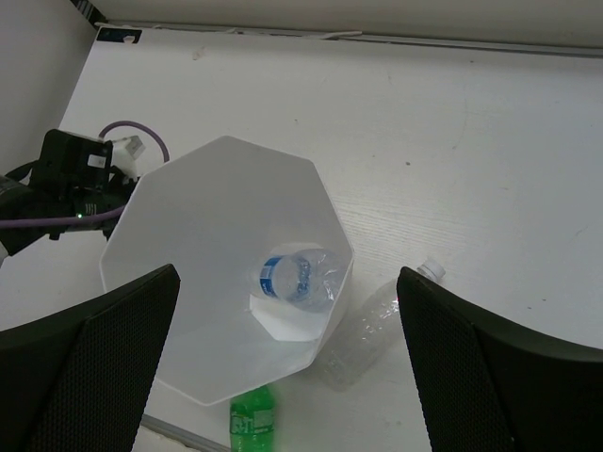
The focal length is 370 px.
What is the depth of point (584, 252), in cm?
49.4
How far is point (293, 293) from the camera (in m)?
0.43
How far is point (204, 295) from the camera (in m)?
0.45
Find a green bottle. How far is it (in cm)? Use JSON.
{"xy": [252, 409], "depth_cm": 48.8}
